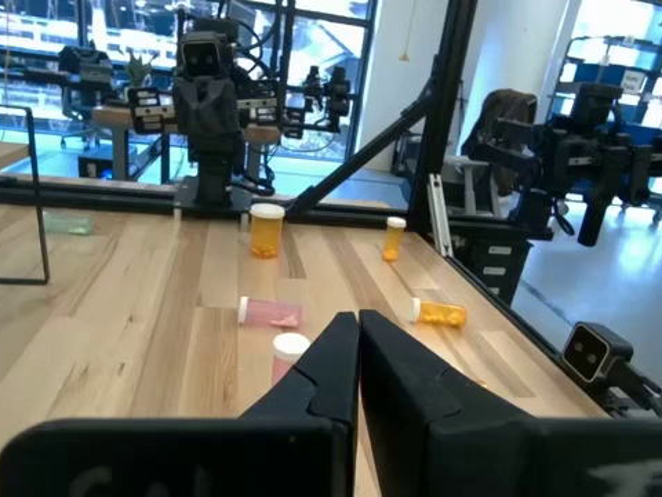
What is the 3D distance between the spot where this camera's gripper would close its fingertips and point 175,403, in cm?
27.2

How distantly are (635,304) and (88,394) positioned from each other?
3324mm

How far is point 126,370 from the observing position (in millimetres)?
358

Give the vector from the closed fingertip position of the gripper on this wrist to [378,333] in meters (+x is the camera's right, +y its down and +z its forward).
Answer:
(0.003, -0.003, -0.019)

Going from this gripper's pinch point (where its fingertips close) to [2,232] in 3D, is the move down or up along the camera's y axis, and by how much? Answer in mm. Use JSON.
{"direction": "up", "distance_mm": 41}

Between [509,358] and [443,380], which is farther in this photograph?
[509,358]

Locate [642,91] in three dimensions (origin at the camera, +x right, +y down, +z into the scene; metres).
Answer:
(3.052, -1.538, 4.470)

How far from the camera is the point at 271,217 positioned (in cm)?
61.4

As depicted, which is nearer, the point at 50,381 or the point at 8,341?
the point at 50,381

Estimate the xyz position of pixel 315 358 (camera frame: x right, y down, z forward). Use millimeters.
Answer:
(-3, 19, 78)

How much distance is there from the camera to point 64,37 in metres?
3.36

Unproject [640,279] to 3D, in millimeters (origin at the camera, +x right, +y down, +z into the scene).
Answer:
(2263, 228, 3319)

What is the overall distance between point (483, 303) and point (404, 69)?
460.4cm

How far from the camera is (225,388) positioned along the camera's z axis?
1.171ft

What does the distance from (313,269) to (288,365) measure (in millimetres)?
294

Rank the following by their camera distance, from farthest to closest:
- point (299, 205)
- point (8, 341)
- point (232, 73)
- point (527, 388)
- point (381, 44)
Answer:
point (381, 44) > point (299, 205) > point (232, 73) > point (527, 388) > point (8, 341)

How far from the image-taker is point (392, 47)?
15.147 feet

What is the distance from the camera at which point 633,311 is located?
2.79 metres

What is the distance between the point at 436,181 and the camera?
796mm

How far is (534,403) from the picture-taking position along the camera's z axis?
400 millimetres

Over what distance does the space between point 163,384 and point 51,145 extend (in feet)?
13.26

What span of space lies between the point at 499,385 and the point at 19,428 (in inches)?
15.24

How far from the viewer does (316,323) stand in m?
0.47

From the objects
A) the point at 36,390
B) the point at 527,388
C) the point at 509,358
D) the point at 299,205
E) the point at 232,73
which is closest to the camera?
the point at 36,390

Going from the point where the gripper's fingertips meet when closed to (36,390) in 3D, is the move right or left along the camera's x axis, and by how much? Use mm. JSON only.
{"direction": "left", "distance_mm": 226}

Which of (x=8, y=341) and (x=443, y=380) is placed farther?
(x=8, y=341)

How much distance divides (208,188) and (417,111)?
37.1cm
